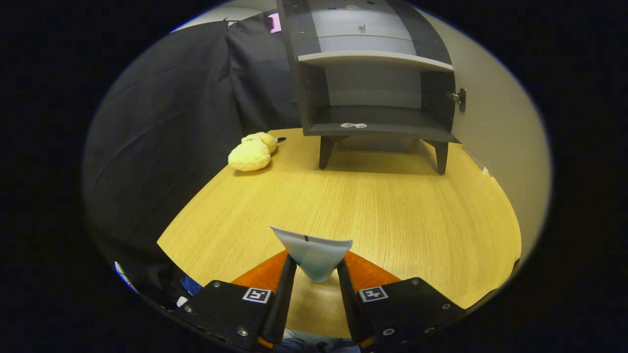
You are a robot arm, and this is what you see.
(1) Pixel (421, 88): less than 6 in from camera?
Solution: no
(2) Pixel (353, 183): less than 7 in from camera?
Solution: no
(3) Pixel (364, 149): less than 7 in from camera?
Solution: no
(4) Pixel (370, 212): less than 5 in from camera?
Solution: no
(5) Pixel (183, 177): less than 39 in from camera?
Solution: yes
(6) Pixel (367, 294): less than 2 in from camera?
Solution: no
